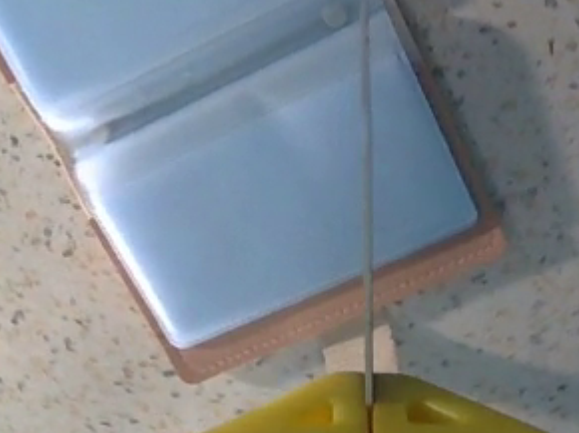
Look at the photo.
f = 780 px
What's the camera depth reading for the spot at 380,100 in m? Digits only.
0.201
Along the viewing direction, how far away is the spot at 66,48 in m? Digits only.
0.206
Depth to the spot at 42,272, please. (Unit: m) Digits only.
0.243
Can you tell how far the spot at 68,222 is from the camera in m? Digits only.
0.236
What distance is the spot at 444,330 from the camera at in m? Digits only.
0.232
